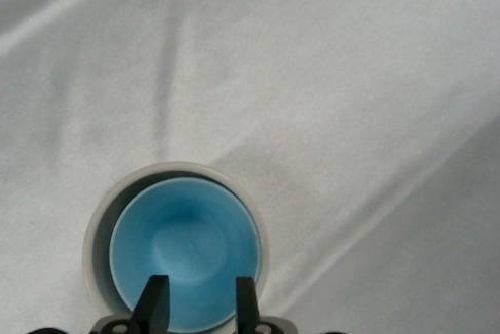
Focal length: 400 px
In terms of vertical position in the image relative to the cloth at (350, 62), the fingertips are further down.
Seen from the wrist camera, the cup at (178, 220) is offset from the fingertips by 2.0 cm left.
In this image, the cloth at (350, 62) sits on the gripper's right.
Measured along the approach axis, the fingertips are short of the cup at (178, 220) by 8.9 cm.
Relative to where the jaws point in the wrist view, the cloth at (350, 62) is 12.7 cm up.
